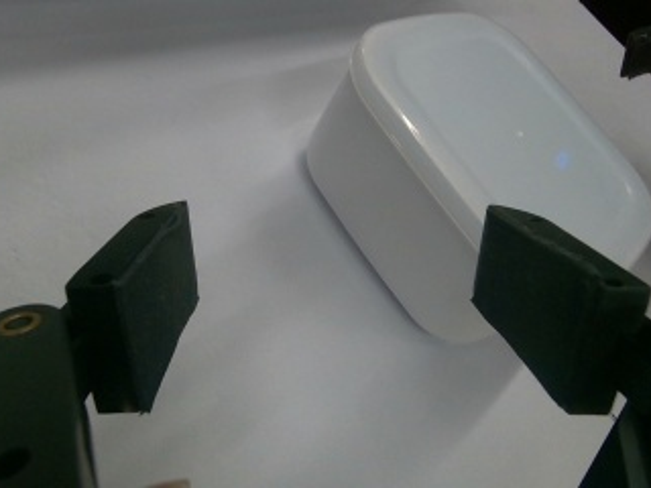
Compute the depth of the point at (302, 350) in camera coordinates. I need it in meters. That's 0.160 m.
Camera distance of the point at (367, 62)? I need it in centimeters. 15.1 cm from the camera.
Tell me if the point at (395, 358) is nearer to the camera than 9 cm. No.
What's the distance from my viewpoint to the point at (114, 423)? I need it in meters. Maybe 0.123 m.
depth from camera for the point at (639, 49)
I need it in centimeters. Its depth is about 24.7 cm.
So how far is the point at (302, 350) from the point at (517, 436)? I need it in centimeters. Around 10.0 cm.
